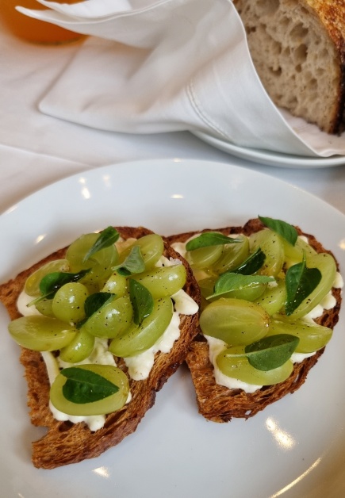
How wide is the halved green grape located at column 93, row 405 from the gripper's point of view?
About 1.7 centimeters.

How far does the basil leaf located at column 236, row 282 extend at its longest?
About 2.4 centimeters.

How long is the halved green grape located at column 93, row 405, as best you can tell?
About 2.6 centimeters.

Please determine how far apart the basil leaf located at column 236, row 282 and the halved green grape located at column 93, row 405 are.
About 6.5 centimeters.

